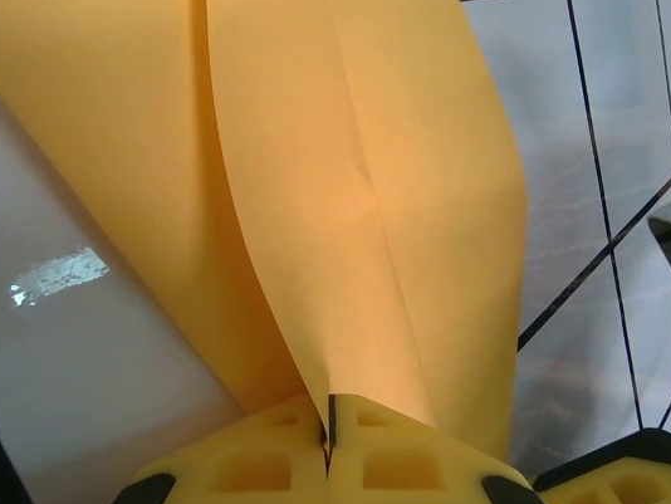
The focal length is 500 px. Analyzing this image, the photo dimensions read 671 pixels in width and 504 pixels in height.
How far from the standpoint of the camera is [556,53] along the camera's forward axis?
0.547 ft

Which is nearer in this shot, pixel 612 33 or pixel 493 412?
pixel 493 412

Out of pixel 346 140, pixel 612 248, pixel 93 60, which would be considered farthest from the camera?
pixel 612 248

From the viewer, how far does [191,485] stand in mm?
62

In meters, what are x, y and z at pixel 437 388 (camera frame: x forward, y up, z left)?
(0.121, -0.033, -0.025)

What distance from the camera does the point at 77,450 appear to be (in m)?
0.07

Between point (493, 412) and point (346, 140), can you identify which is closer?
point (346, 140)

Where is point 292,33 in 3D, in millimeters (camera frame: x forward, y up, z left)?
(90, 40, 8)

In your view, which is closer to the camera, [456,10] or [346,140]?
[346,140]

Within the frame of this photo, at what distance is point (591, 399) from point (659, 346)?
77 millimetres

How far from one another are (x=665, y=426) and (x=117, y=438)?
0.857 ft

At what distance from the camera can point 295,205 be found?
9.1 cm

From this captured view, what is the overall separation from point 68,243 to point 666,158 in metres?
0.27

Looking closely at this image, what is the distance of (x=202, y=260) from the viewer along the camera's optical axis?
0.08 meters

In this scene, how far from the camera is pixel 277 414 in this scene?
8.2cm

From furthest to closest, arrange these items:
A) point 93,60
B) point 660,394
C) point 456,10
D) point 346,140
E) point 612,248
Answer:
point 660,394 → point 612,248 → point 456,10 → point 346,140 → point 93,60

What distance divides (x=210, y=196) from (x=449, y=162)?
6.6 cm

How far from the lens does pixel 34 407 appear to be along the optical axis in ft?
0.22

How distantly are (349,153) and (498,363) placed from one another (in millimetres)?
77

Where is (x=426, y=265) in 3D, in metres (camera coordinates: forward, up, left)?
(0.118, -0.003, -0.021)

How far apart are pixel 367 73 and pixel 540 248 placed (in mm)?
88

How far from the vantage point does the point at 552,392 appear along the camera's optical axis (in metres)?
0.17

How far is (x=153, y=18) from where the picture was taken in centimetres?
7.2
